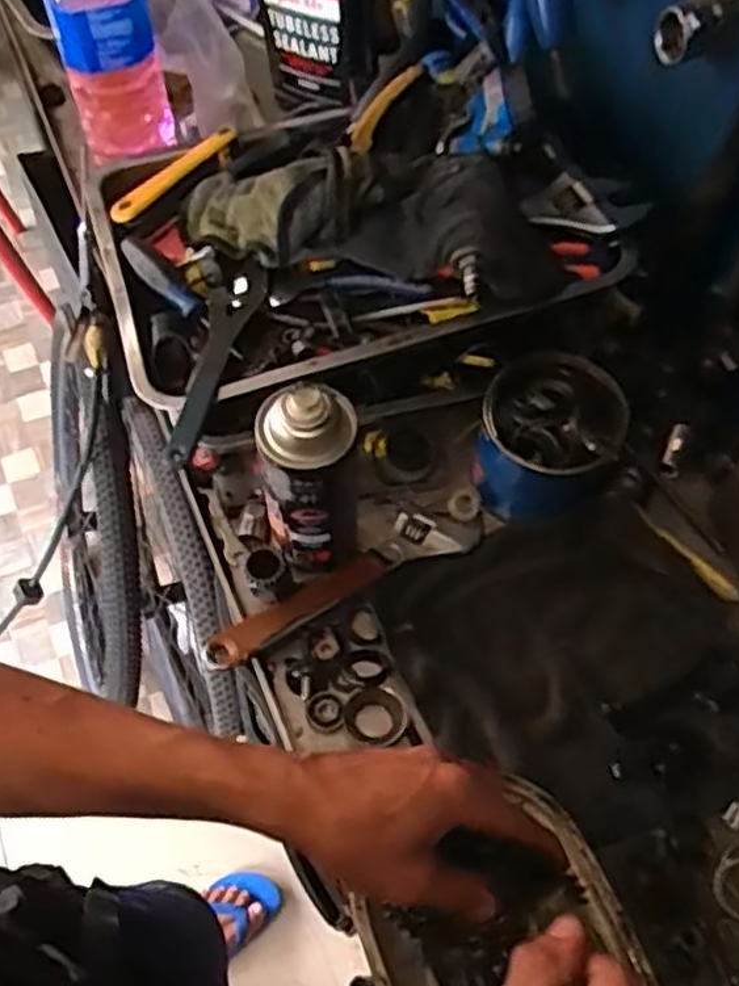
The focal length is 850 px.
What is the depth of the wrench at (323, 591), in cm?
63.5
